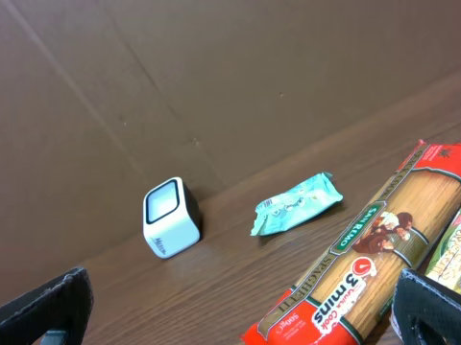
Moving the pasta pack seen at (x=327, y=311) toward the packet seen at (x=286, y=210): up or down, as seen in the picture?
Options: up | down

up

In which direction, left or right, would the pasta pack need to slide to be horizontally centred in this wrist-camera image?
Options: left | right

left

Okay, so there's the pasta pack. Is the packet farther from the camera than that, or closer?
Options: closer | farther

farther

